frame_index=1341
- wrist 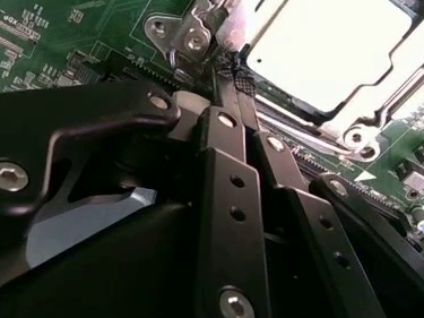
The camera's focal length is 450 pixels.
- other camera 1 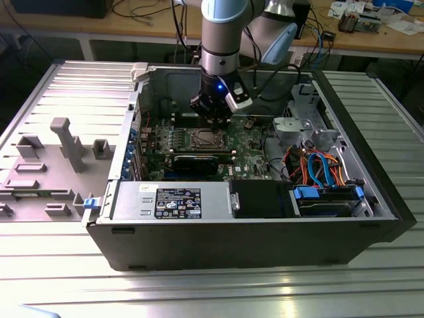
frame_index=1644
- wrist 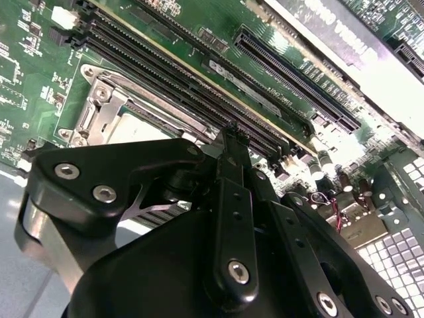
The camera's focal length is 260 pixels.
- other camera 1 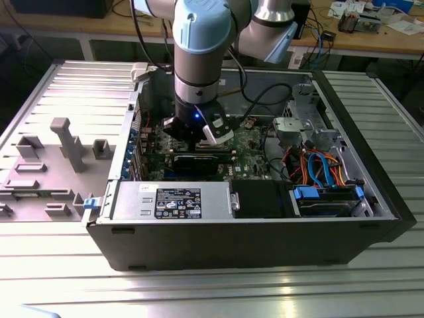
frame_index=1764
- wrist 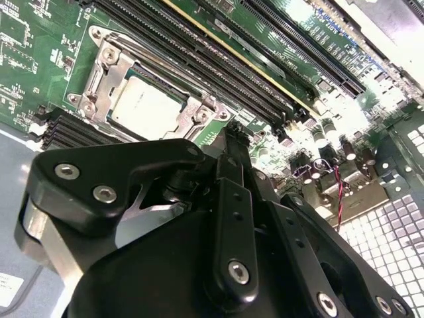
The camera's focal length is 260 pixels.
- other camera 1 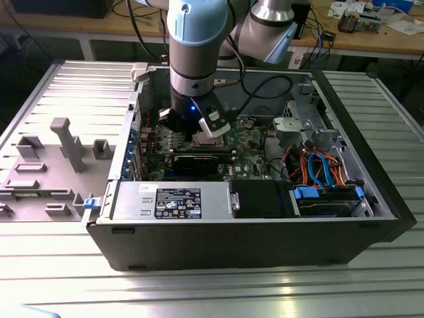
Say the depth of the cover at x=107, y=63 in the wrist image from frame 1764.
~0.164 meters.
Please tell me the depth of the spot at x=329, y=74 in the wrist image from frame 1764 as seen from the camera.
~0.147 meters.
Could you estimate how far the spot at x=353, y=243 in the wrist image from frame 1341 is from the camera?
~0.106 meters.
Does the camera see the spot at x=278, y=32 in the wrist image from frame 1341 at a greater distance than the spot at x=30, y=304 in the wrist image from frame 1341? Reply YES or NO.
YES.
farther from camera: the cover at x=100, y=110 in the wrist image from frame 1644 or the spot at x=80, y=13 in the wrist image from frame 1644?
The cover at x=100, y=110 in the wrist image from frame 1644.
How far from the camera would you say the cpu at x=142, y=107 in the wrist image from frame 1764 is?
~0.179 meters.
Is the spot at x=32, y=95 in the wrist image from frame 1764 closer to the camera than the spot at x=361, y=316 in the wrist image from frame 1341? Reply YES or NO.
NO.
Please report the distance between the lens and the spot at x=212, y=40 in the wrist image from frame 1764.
~0.149 meters.
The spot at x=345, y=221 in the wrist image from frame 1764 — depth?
~0.196 meters.
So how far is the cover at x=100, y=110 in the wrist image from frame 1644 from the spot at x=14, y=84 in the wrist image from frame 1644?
~0.056 meters.
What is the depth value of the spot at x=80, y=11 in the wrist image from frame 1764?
~0.149 meters.
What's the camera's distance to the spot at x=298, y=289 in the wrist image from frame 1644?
~0.067 meters.
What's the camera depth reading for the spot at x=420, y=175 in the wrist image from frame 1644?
~0.154 meters.
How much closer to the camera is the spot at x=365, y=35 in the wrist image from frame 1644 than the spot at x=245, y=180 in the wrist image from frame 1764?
0.055 meters.
